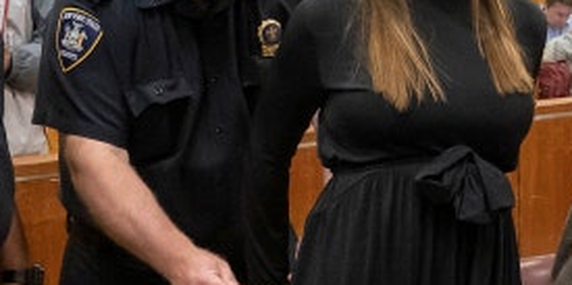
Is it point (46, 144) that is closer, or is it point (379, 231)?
point (379, 231)

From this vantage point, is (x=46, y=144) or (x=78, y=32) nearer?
(x=78, y=32)

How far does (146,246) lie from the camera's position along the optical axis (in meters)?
2.11

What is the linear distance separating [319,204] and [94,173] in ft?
1.83

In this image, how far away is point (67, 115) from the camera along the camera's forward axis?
7.45ft

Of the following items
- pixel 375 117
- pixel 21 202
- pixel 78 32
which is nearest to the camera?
pixel 375 117

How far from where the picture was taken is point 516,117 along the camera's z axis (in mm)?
1789

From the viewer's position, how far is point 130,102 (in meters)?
2.28

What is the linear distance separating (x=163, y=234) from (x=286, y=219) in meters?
0.22

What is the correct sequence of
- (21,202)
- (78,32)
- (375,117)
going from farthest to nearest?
(21,202), (78,32), (375,117)

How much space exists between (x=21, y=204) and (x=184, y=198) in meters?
1.20

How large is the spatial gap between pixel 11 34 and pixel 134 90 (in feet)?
5.57

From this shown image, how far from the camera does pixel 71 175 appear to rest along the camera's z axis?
232 cm

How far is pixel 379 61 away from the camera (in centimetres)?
172

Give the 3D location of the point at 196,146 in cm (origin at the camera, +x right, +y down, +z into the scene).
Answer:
(-16, 1, 234)

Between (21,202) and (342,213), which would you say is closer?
(342,213)

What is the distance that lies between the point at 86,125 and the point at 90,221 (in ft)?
0.70

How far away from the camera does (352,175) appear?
1778mm

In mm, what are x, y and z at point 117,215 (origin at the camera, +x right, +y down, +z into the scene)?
(-278, 120, 2162)

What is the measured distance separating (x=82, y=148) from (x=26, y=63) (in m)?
1.57

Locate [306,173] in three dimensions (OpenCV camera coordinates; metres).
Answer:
(0.07, 0.10, 4.02)

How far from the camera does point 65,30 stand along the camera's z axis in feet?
7.51

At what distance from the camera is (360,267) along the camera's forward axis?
5.78 feet
